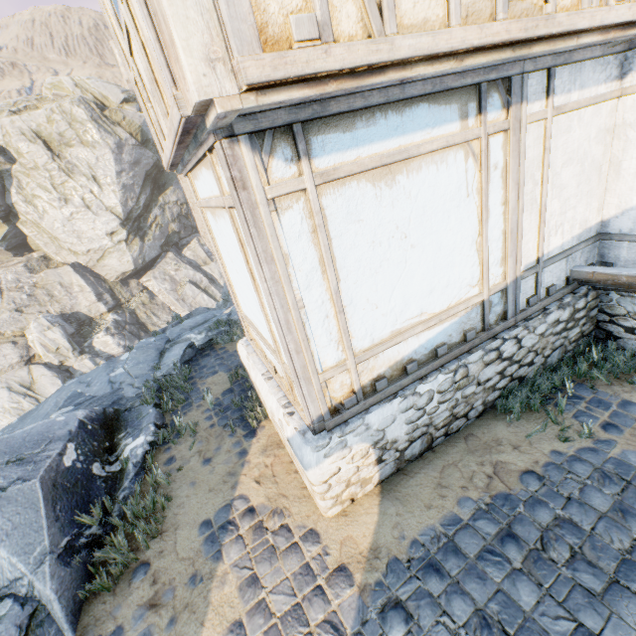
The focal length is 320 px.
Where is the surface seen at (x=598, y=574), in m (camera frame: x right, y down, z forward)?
(2.35, 2.15, 2.67)

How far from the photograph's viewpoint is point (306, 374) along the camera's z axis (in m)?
3.15

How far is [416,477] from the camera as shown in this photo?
3.81m

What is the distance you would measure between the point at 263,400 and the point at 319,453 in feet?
6.30

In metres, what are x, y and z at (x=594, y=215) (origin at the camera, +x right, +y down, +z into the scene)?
(3.92, -1.46, 4.50)

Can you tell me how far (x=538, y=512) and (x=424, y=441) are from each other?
4.08 ft

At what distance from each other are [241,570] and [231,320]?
6446 millimetres

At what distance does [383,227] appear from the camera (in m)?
3.04

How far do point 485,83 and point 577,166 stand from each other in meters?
2.00

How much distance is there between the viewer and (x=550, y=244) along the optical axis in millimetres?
4258

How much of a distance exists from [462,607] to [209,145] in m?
4.31

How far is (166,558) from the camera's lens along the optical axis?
3.66 m

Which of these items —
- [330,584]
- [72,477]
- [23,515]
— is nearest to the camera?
[330,584]

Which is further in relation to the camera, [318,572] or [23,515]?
[23,515]

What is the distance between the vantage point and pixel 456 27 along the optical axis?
6.80 feet

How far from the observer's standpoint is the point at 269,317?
3.30 m

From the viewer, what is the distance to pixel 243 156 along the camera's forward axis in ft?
7.58

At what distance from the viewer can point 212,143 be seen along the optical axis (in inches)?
92.1

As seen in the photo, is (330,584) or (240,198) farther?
(330,584)

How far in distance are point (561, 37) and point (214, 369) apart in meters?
7.31

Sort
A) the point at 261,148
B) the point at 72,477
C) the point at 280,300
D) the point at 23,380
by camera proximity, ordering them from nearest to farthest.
the point at 261,148 < the point at 280,300 < the point at 72,477 < the point at 23,380

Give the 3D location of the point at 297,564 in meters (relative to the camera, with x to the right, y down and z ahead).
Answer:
(-0.21, 2.55, 3.28)

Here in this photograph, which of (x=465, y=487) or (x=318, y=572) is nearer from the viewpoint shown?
(x=318, y=572)
